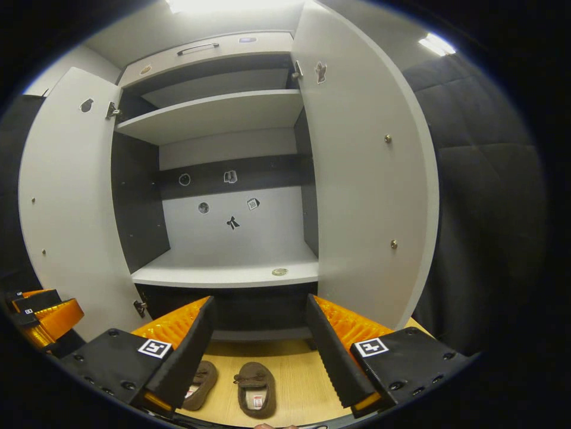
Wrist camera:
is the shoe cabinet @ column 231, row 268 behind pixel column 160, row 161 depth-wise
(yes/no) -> no
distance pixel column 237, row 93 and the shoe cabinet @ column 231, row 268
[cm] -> 47.0 centimetres
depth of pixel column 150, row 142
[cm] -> 47.1 centimetres
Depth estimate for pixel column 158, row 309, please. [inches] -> 16.0 inches
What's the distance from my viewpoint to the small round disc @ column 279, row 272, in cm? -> 40.0 centimetres
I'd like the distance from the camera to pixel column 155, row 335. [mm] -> 67 millimetres
